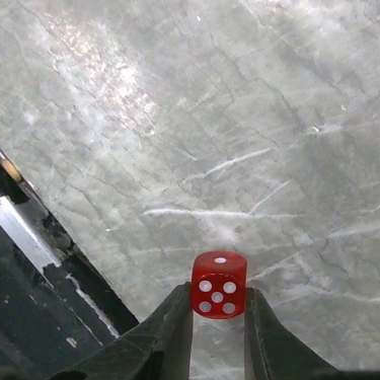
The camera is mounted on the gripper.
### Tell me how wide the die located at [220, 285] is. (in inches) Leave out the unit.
0.7

